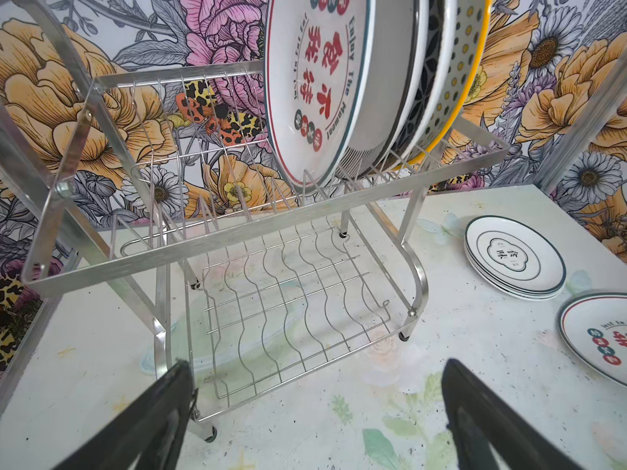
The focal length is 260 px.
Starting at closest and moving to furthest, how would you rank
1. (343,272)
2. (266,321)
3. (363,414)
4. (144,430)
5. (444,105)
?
1. (144,430)
2. (444,105)
3. (363,414)
4. (266,321)
5. (343,272)

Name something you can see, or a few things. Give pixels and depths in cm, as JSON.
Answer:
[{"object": "dish rack", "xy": [236, 233], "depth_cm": 14.3}, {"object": "yellow-edged dotted plate", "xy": [465, 61], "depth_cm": 15.9}]

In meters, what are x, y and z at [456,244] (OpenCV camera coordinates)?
(0.314, 0.020, 0.574)

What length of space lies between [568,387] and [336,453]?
0.356 m

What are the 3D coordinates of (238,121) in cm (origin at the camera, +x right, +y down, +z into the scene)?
(-14.2, -20.3, 50.4)

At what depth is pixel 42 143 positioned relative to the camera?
47.6 centimetres

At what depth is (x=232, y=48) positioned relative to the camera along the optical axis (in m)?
0.425

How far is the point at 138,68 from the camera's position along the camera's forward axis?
0.423 metres

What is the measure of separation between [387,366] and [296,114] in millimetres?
361

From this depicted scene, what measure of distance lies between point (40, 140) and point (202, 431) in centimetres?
53.5

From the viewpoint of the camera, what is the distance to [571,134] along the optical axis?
0.652 meters

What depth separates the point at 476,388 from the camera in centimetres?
8.0

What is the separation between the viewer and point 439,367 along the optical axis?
1.342 ft

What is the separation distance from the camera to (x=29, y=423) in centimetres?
36.2

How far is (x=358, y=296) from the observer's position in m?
0.488

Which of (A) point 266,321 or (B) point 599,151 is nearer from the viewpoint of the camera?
(A) point 266,321

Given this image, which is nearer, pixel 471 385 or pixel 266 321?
pixel 471 385

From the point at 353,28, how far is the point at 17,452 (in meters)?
0.572
